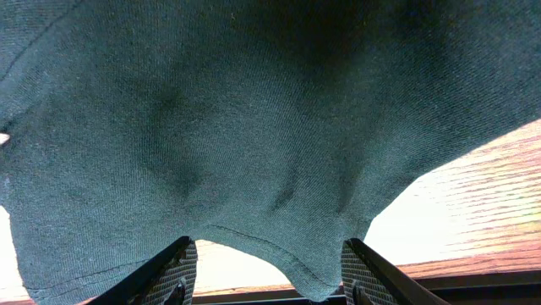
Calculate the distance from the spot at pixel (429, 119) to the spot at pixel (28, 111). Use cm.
around 13.7 centimeters
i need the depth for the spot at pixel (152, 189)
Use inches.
around 4.0 inches
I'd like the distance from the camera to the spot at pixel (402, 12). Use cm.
around 7.0 centimeters
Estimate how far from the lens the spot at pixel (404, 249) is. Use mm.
around 144 millimeters
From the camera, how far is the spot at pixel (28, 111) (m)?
around 0.097 meters
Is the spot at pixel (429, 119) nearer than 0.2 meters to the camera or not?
yep
